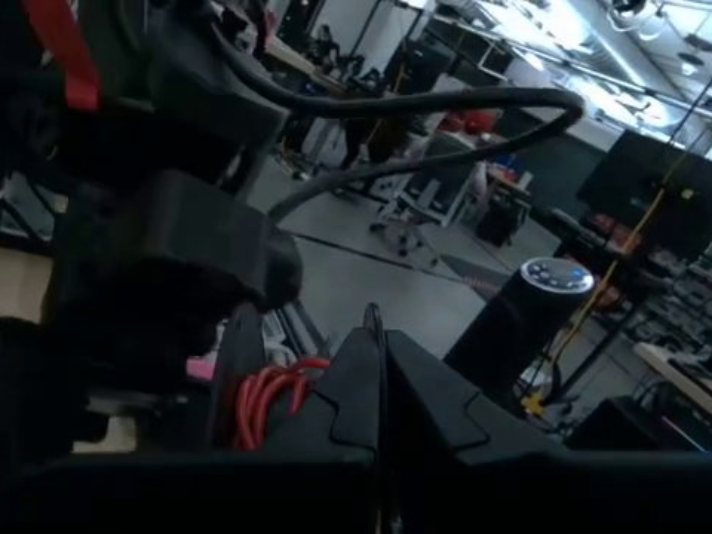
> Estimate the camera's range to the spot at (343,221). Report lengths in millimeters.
The camera is 3777 mm from the spot at (343,221).
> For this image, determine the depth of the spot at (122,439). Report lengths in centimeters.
About 38.3 cm from the camera.
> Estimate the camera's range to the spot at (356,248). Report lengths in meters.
Its depth is about 3.455 m.
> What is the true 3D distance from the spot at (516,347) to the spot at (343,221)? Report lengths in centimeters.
Best guess: 294.9 cm.
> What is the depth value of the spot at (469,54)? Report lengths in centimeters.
532.2 cm.
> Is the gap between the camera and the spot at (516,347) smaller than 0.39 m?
no
